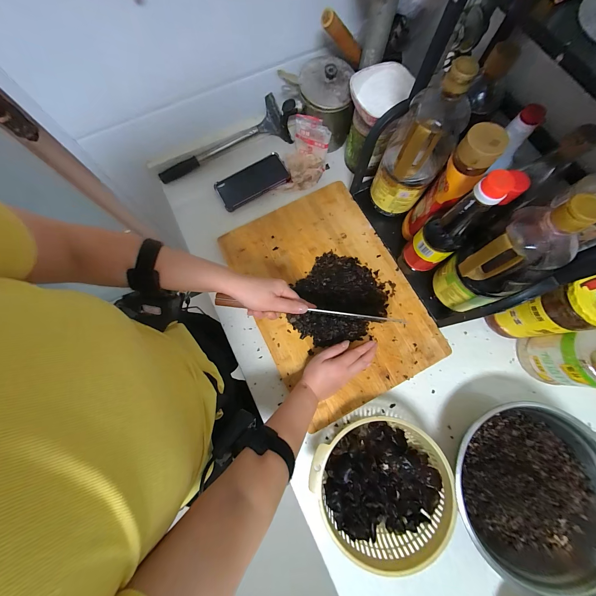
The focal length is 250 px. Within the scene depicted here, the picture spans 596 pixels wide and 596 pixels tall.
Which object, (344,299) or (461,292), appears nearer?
(461,292)

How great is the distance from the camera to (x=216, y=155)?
612 mm

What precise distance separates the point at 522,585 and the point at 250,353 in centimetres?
51.8

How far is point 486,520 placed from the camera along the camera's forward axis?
0.40 meters

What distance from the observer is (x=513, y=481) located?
392 millimetres

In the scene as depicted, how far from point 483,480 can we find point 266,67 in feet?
2.83

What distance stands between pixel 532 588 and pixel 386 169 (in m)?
0.66

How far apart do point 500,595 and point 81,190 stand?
122.0cm

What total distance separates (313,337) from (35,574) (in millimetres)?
406

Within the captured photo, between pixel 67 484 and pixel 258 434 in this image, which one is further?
pixel 258 434

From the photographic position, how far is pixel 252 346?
0.51 m

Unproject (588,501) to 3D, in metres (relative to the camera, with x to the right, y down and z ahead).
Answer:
(0.463, 0.324, 0.406)

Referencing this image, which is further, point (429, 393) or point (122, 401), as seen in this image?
point (429, 393)

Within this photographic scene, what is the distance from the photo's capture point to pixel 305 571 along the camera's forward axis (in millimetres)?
1168

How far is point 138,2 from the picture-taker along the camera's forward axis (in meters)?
0.38

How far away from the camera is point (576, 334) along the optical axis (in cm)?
39.6

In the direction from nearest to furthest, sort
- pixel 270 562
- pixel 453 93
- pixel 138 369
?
pixel 138 369 → pixel 453 93 → pixel 270 562

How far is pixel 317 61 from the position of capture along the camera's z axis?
1.720ft

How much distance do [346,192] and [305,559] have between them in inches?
63.69

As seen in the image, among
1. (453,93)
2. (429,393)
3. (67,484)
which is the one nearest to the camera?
(67,484)

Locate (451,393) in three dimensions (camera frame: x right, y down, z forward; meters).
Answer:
(0.290, 0.179, 0.480)

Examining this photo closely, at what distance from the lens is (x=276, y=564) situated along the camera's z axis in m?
1.23

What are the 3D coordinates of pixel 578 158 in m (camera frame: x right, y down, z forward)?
(0.366, -0.182, 0.333)
